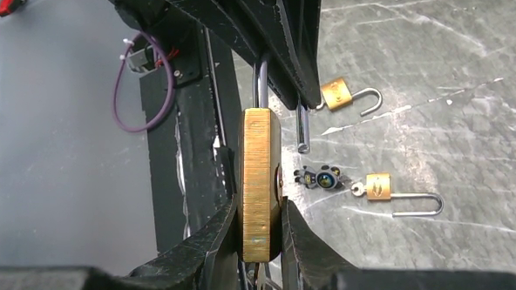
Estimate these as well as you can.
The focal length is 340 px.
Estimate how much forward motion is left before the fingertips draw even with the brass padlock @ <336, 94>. 10.6 in
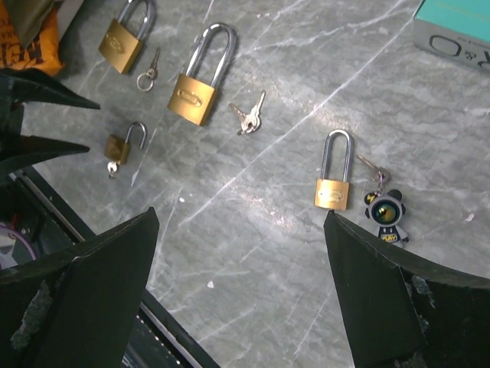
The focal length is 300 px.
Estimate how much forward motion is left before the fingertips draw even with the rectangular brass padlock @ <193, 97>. 8.4 in
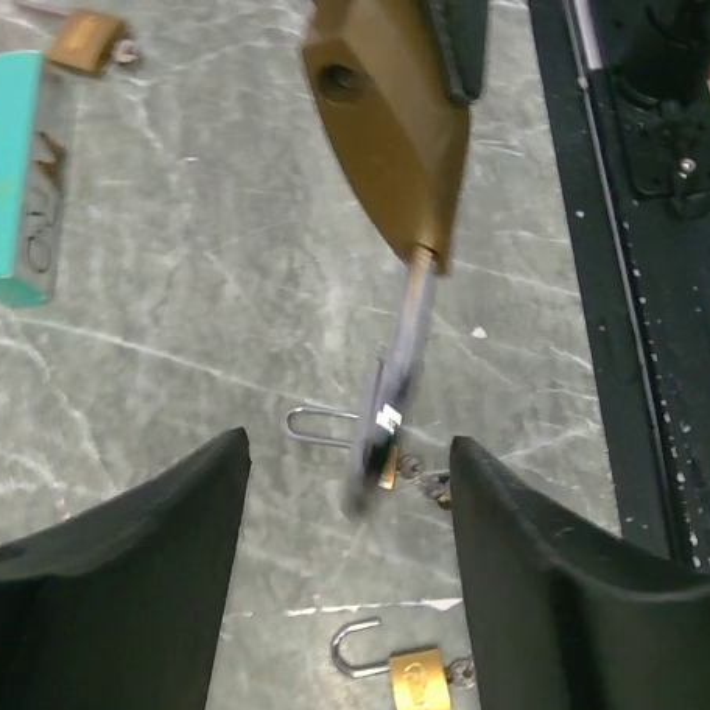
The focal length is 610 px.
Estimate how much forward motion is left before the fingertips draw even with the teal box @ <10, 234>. 10.0 in
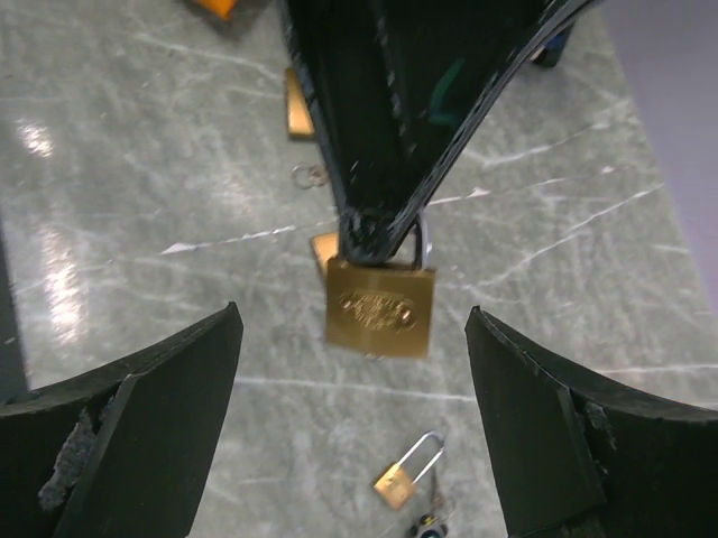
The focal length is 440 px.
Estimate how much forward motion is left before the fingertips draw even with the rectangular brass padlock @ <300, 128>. 10.7 in
